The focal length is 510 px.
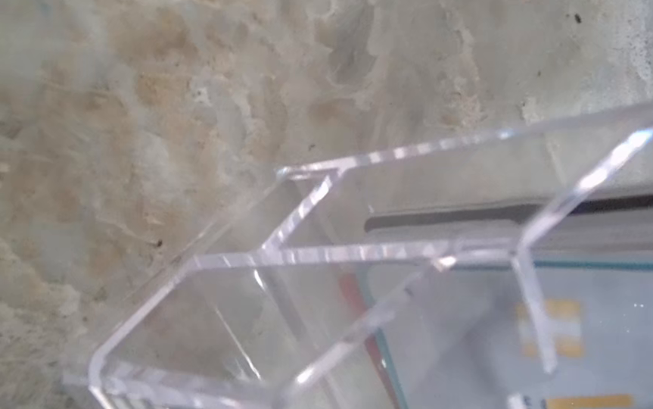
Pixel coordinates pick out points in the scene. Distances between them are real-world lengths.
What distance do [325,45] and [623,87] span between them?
0.470 ft

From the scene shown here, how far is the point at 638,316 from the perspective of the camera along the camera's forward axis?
79 mm

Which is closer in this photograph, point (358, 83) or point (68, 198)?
point (68, 198)

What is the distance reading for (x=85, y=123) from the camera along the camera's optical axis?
0.267ft

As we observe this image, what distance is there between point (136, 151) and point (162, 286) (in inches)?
0.96

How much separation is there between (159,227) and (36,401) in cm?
3.5

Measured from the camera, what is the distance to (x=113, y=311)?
8.7 cm

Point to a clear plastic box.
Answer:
(206, 338)

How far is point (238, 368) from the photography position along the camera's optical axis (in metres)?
0.10

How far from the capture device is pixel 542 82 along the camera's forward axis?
173 millimetres

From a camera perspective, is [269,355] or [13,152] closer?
[13,152]

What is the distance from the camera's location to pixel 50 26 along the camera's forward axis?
7.6 cm

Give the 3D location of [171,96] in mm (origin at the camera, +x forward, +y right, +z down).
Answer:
(91, -29, -19)

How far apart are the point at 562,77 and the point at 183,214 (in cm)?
13.9

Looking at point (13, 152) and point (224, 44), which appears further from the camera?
point (224, 44)

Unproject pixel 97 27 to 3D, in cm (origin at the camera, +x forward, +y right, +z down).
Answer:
(8.1, -3.9, -2.8)

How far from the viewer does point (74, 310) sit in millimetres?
82

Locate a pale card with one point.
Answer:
(639,352)

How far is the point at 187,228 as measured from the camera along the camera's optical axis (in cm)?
9.5
